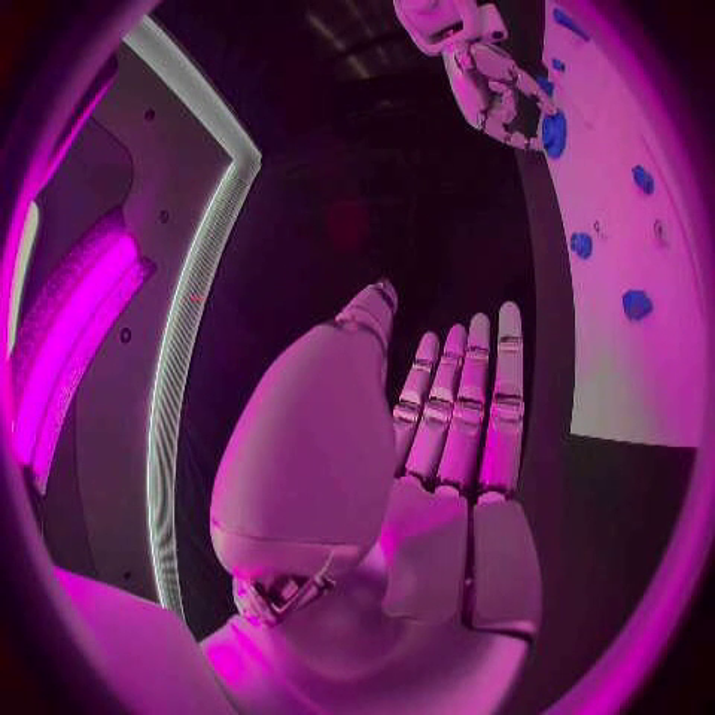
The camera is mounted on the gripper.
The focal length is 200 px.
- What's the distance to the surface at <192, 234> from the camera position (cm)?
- 99.2 cm
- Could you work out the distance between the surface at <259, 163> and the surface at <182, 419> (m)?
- 1.716 m
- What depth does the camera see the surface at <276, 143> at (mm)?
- 1292 mm
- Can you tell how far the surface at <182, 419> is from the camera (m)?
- 0.947 m
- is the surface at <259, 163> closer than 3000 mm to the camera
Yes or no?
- yes
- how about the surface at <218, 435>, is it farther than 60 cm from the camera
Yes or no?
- yes
